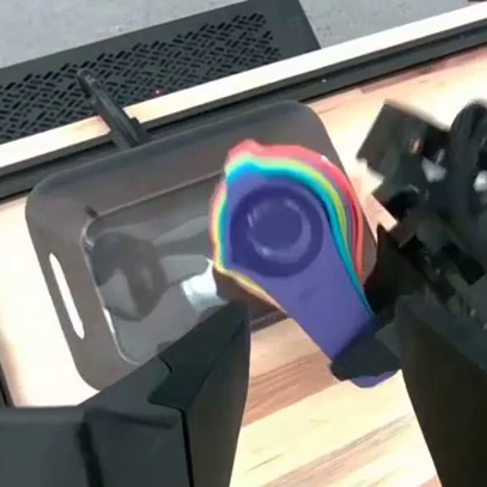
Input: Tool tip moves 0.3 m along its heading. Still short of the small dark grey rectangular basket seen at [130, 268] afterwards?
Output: Nope
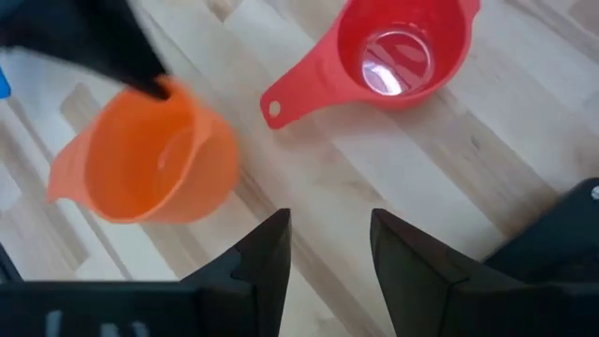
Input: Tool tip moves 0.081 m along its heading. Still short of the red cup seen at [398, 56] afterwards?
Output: Yep
